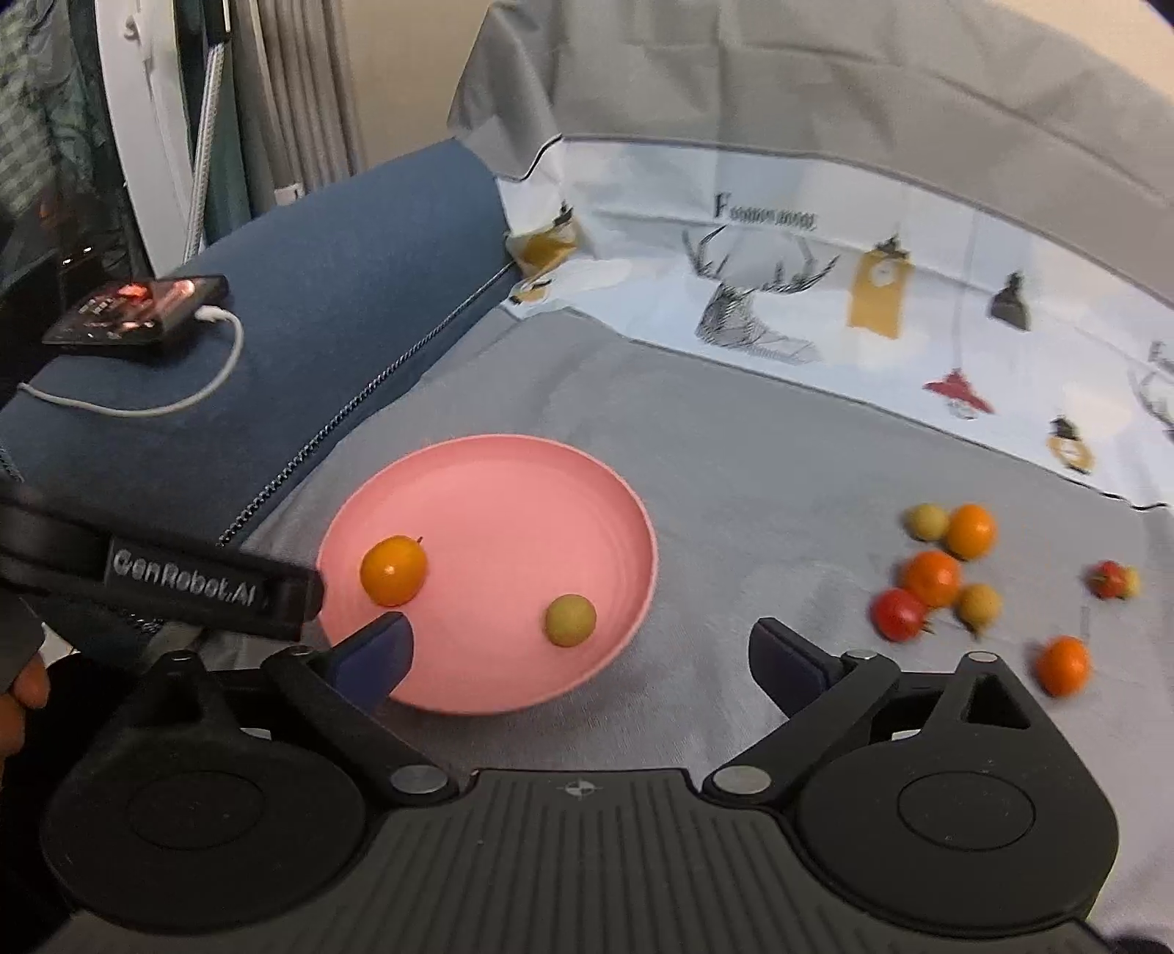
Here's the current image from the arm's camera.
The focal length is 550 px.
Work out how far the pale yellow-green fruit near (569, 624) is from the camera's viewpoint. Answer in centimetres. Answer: 27.4 centimetres.
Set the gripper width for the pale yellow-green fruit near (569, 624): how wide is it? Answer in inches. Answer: 1.1 inches.
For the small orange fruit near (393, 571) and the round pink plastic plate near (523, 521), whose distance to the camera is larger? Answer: The round pink plastic plate.
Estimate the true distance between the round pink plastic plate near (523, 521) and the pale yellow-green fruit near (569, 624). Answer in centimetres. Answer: 8.4 centimetres.
